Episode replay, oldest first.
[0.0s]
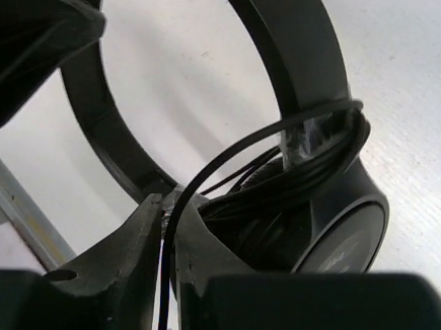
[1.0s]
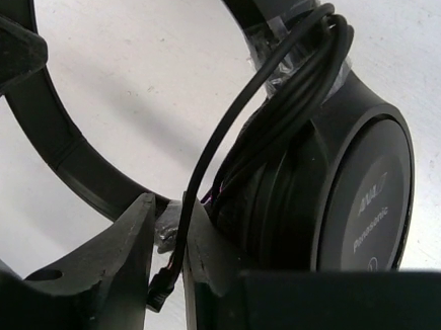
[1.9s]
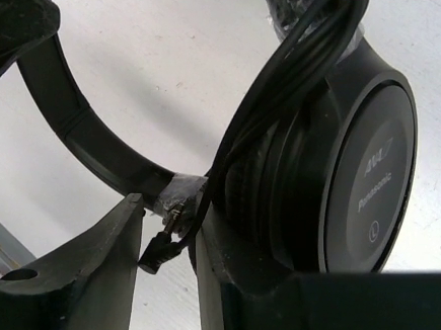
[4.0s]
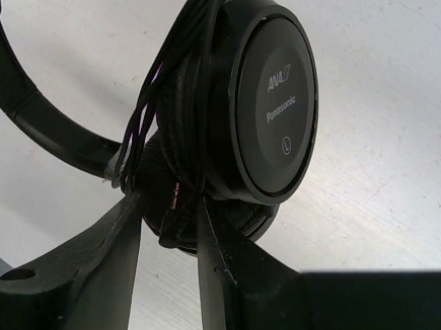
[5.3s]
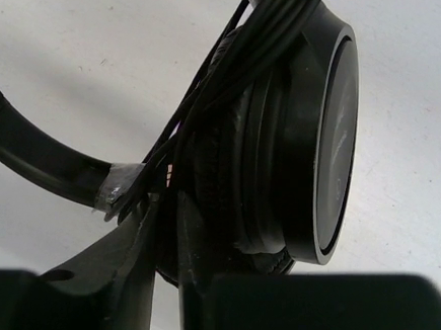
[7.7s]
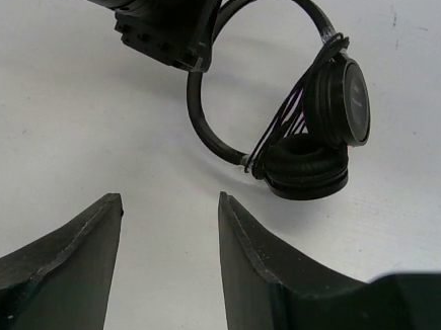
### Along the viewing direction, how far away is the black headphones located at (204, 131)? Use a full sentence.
From the viewpoint of this photo, the black headphones located at (204, 131) are 14.8 inches away.

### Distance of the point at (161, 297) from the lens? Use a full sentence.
The image puts the point at (161, 297) at a depth of 14.4 inches.

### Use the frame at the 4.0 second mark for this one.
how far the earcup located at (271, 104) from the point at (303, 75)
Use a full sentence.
Going straight from the earcup located at (271, 104) to the point at (303, 75) covers 1.0 inches.

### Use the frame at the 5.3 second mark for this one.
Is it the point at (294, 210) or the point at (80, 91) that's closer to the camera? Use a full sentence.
Weighing the point at (294, 210) against the point at (80, 91) for camera distance, the nearer is the point at (294, 210).

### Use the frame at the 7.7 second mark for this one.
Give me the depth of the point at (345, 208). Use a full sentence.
The point at (345, 208) has a depth from the camera of 15.6 inches.

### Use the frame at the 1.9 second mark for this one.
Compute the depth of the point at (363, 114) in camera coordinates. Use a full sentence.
The distance from the camera to the point at (363, 114) is 4.8 inches.

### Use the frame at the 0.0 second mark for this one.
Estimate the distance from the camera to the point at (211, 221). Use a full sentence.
In camera coordinates, the point at (211, 221) has a depth of 5.2 inches.

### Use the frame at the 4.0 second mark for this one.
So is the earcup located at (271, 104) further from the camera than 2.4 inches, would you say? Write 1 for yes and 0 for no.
1

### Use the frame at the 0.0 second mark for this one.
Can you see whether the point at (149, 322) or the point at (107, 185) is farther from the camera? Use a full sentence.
Depth comparison of the point at (149, 322) and the point at (107, 185): the farther is the point at (107, 185).

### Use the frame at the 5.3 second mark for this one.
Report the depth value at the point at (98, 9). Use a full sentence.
The distance between the lens and the point at (98, 9) is 12.3 inches.

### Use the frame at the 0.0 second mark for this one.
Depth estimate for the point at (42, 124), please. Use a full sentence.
Judging by eye, the point at (42, 124) is 13.9 inches from the camera.

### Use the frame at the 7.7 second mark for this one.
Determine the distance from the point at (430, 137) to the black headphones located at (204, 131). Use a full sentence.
A string stretched from the point at (430, 137) to the black headphones located at (204, 131) would measure 9.2 inches.

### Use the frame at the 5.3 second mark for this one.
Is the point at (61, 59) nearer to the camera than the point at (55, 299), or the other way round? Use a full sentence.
Checking the point at (55, 299) against the point at (61, 59), the one with less depth is the point at (55, 299).

